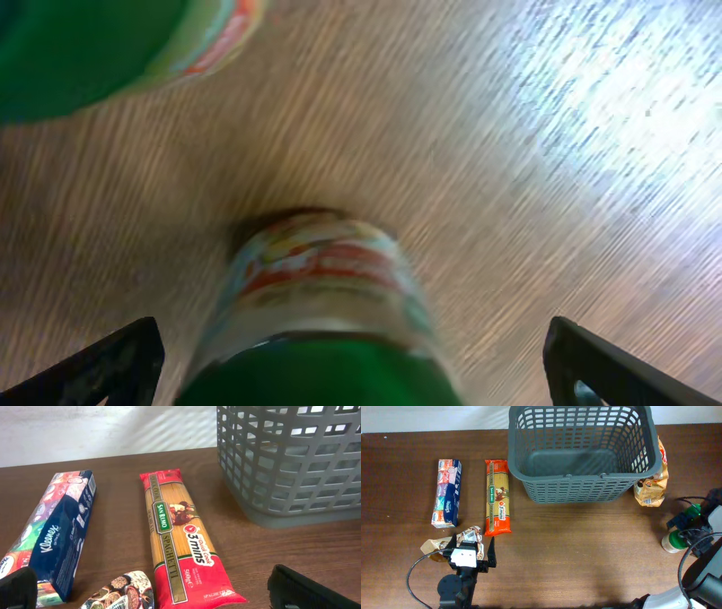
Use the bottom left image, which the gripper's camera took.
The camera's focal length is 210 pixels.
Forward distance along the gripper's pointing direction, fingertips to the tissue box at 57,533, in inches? 6.0 in
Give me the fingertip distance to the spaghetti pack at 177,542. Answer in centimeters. 19.0 cm
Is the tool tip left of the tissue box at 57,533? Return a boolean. False
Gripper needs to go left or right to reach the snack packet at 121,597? Left
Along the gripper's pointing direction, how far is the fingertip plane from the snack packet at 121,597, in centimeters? 5.6 cm
